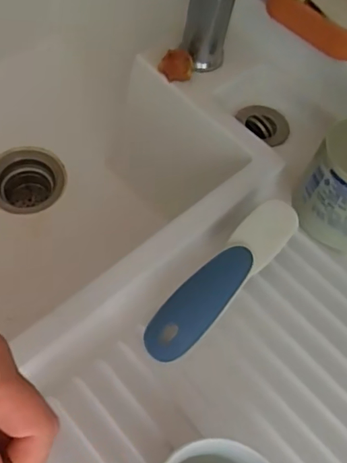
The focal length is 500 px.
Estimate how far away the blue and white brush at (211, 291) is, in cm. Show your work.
Edges: (288, 204), (149, 356)
Actual size across the line of sight ≈ 16.8 cm
Size in pixels = √((288 - 149)² + (356 - 204)²) = 206 px
Depth = focal length · actual size / size in pixels = 500 · 16.8 / 206 = 40.8 cm
